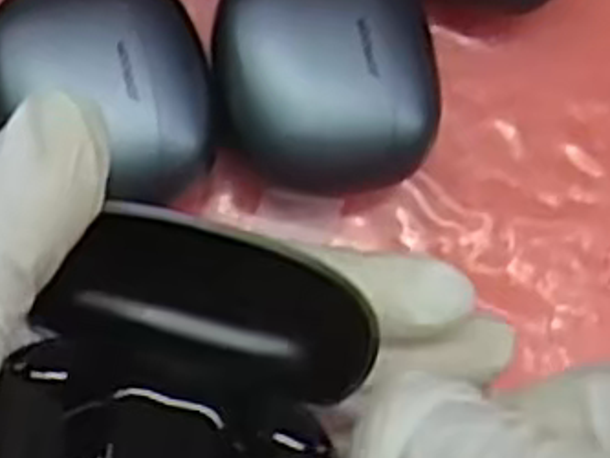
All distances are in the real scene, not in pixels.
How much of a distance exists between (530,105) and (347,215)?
0.178ft

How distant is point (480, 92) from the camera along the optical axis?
30.2cm

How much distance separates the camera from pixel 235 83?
0.885 ft

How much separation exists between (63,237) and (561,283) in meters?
0.154

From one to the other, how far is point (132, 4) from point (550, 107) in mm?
108

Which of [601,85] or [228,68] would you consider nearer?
[228,68]

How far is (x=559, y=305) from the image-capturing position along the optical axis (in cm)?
29.4

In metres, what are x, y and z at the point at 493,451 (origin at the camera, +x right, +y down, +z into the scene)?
(0.027, 0.032, 0.173)

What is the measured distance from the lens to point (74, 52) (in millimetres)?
262

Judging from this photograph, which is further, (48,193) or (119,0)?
(119,0)

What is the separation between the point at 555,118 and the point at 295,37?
0.244 feet

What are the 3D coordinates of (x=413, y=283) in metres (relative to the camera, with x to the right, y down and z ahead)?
(0.018, 0.009, 0.205)

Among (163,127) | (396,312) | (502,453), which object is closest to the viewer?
(502,453)

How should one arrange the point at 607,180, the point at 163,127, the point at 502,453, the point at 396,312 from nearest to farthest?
1. the point at 502,453
2. the point at 396,312
3. the point at 163,127
4. the point at 607,180

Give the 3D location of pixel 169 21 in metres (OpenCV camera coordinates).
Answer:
(-0.030, -0.047, 0.269)

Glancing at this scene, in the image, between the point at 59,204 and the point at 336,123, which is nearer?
the point at 59,204

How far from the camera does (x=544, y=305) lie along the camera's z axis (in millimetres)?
293

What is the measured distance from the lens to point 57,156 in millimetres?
175

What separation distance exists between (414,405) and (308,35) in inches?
4.43

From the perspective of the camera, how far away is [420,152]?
10.90 inches

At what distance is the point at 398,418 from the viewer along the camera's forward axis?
7.09 inches

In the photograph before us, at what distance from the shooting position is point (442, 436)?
0.177m

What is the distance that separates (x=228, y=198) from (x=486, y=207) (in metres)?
0.063
